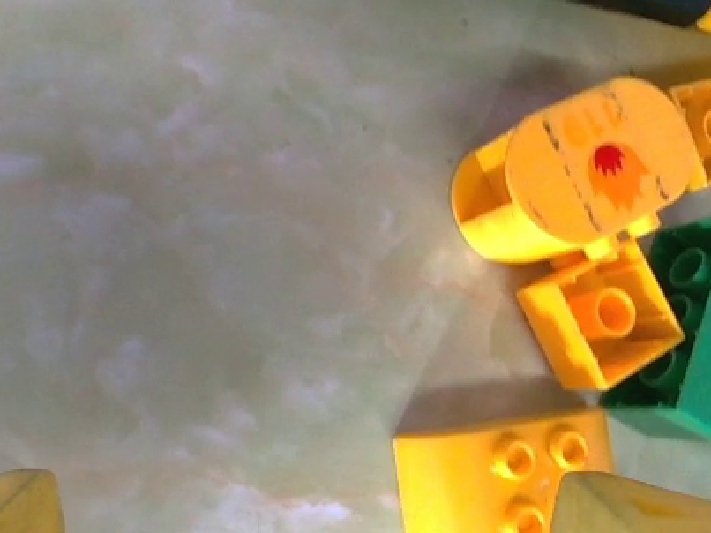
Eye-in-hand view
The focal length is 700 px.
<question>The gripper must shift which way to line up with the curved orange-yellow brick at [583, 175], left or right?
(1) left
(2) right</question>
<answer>2</answer>
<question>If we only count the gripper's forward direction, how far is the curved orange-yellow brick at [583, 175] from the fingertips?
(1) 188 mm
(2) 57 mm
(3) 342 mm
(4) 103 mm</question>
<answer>4</answer>
